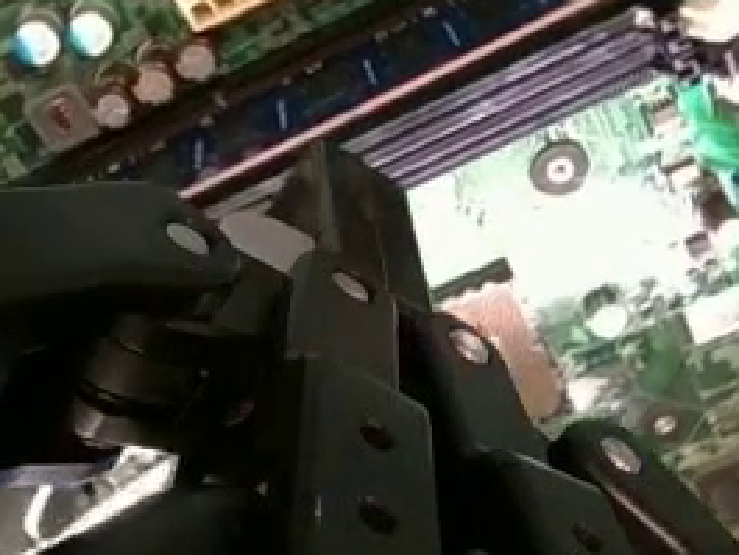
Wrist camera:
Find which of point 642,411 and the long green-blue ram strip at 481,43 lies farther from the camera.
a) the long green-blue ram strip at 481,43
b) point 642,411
b)
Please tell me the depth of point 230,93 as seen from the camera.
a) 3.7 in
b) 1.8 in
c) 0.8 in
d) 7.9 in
d)
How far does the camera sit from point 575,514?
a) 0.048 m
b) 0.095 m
b)
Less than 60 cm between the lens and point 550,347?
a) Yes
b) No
a)
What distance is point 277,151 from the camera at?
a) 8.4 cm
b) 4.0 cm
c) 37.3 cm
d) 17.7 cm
d)
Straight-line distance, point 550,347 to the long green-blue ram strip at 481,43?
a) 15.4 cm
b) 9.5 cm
b)
